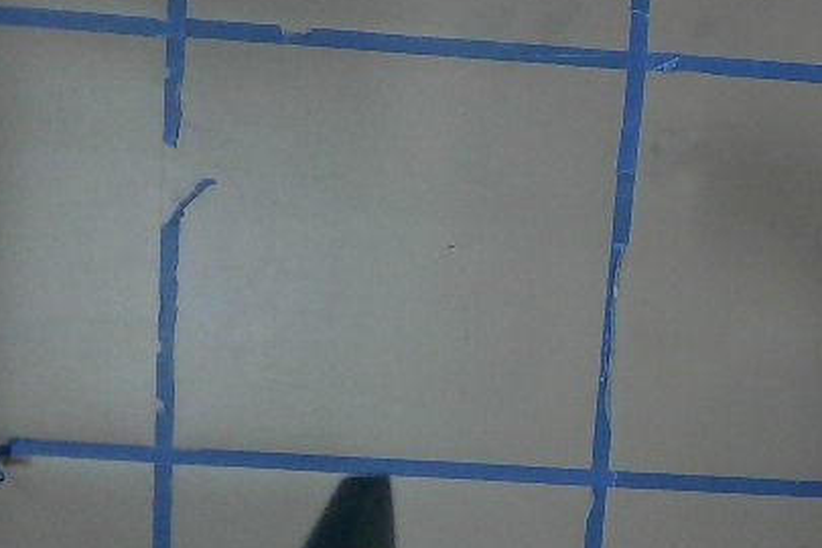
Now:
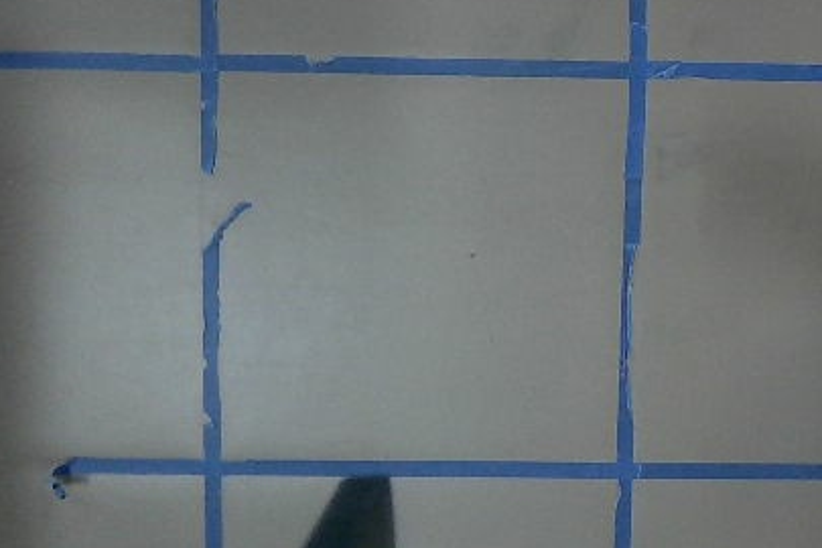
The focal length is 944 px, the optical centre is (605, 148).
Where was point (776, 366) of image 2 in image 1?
[763, 378]
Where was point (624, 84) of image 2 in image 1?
[621, 74]
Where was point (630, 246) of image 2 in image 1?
[618, 246]
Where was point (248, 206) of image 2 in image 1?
[213, 182]
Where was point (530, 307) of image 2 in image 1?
[509, 305]
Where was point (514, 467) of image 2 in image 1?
[483, 471]
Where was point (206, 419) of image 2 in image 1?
[158, 404]
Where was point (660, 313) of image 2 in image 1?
[646, 318]
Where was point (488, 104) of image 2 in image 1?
[475, 88]
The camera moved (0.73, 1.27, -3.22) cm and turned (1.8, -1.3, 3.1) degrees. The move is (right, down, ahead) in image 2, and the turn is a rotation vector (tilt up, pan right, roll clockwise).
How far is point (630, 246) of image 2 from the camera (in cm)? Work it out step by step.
Same point in image 1: (618, 246)
Lens distortion: small
Corrected for the turn = (618, 246) rotated by (-1.8, 1.3, -3.1) degrees = (646, 275)
Disparity in y = 275 − 246 = 29 px
Pixels from centre = 275 − 148 = 127 px
Depth = (focal length × move down − pixels from centre × move ahead) / disparity = (944 × 1.27 − 127 × (-3.22)) / 29 = (1198.88 − (-408.94)) / 29 = 1607.82 / 29 = 55.4 cm
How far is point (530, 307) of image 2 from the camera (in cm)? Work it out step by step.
Same point in image 1: (509, 305)
Lens distortion: small
Corrected for the turn = (509, 305) rotated by (-1.8, 1.3, -3.1) degrees = (540, 340)
Disparity in y = 340 − 307 = 33 px
Pixels from centre = 340 − 148 = 192 px
Depth = (focal length × move down − pixels from centre × move ahead) / disparity = (944 × 1.27 − 192 × (-3.22)) / 33 = (1198.88 − (-618.24)) / 33 = 1817.12 / 33 = 55.1 cm
